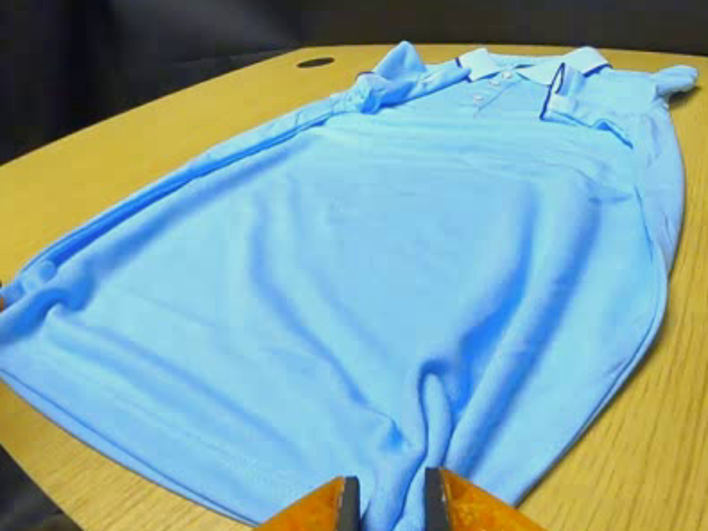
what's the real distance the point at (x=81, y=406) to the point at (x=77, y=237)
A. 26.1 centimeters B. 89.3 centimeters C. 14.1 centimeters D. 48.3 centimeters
C
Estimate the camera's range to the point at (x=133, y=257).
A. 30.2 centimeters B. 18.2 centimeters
A
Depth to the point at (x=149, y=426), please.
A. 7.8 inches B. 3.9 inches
A
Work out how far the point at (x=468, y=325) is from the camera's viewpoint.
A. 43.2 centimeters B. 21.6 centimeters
B
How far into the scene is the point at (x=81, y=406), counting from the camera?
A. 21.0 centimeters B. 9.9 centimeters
A
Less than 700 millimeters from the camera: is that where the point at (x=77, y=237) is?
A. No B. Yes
B
